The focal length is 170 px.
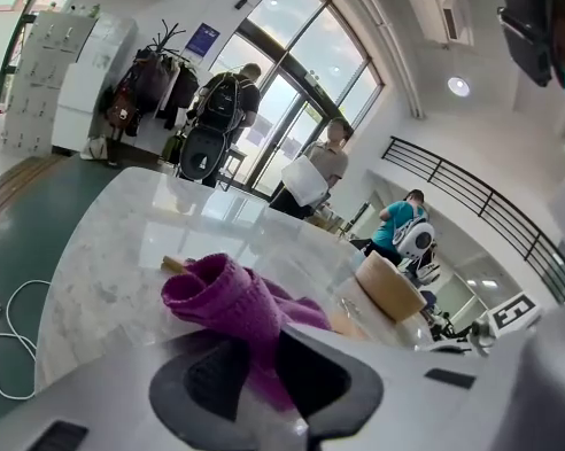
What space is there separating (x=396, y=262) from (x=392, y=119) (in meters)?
4.54

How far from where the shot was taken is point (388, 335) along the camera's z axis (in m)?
0.31

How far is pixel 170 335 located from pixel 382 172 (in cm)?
569.9

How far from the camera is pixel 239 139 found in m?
3.07

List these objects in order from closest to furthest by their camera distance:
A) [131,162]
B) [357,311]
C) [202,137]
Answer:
[357,311] < [202,137] < [131,162]

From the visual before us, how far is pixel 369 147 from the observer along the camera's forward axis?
14.548ft

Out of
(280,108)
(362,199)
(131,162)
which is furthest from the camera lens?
(362,199)

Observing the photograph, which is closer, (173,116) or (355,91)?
(173,116)

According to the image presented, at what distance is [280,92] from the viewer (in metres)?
2.93

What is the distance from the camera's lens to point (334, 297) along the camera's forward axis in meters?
0.31

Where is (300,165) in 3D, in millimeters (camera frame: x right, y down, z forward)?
(157, -510, 1463)

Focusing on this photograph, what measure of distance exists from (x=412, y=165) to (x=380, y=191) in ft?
5.11

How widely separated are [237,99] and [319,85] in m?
2.87

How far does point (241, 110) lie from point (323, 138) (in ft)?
10.33

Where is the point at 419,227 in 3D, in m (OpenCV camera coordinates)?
(1.426, 0.002, 1.598)

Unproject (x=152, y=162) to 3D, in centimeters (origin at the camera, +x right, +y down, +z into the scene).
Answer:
(-193.6, -100.6, 214.0)

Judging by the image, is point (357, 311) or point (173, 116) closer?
point (357, 311)

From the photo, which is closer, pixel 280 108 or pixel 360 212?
pixel 280 108

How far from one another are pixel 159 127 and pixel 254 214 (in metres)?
2.62

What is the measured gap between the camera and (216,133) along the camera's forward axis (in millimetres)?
1284

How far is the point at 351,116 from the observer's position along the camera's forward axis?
4.06 metres

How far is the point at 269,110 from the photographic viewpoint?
303.7cm

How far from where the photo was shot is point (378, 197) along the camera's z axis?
5997 mm
